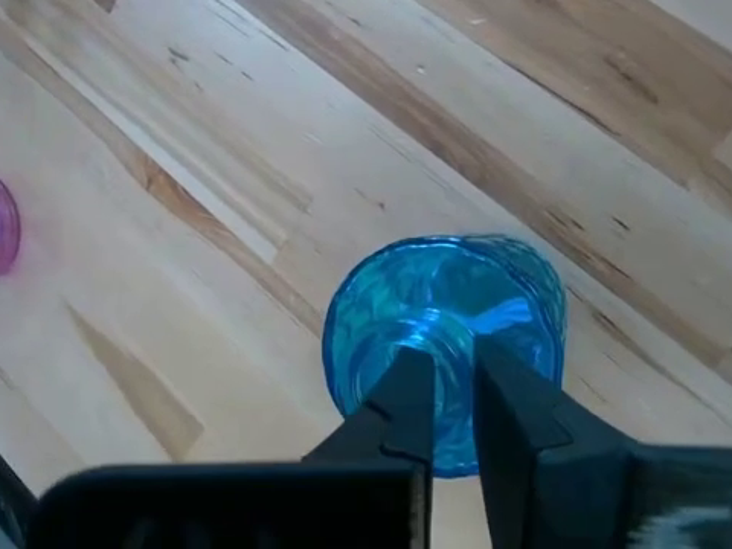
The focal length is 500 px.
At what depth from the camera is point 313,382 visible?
23.7cm

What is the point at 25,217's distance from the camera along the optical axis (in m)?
0.31

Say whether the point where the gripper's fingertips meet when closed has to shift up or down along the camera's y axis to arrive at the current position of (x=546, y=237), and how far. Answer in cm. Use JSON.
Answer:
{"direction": "up", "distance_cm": 3.3}

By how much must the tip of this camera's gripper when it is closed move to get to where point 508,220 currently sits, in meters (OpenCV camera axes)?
(0.038, -0.040, 0.085)

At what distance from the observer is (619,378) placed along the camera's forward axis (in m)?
0.18

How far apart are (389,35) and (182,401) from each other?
210 millimetres

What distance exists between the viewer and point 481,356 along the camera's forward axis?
92 mm

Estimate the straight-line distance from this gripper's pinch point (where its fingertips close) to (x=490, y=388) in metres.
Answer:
0.03

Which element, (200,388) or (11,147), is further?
(11,147)

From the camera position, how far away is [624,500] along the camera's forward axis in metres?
0.04

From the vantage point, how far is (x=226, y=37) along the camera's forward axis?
239 mm

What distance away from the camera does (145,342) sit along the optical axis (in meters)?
0.28

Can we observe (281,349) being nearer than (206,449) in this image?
Yes

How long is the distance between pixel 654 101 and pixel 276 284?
0.576 ft

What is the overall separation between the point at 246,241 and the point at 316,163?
5.3 cm

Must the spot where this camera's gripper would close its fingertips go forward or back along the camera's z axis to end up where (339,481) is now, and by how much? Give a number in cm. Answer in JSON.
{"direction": "back", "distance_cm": 7.3}

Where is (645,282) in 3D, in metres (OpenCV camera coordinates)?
(0.104, 0.003, 0.175)

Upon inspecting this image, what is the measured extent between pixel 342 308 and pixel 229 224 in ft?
0.46

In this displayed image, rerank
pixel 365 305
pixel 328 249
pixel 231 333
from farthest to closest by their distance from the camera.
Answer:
1. pixel 231 333
2. pixel 328 249
3. pixel 365 305

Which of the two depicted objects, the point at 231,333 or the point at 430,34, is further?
the point at 231,333

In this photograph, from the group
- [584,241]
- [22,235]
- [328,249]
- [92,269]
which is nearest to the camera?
[584,241]

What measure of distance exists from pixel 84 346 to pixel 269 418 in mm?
127

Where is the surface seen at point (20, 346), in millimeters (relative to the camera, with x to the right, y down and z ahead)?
(-212, 45, 319)

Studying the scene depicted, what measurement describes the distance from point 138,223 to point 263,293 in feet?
0.28

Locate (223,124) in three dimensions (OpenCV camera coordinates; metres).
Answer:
(-0.068, -0.073, 0.244)

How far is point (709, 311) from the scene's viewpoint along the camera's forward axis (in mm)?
168

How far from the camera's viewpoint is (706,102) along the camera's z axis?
0.16 meters
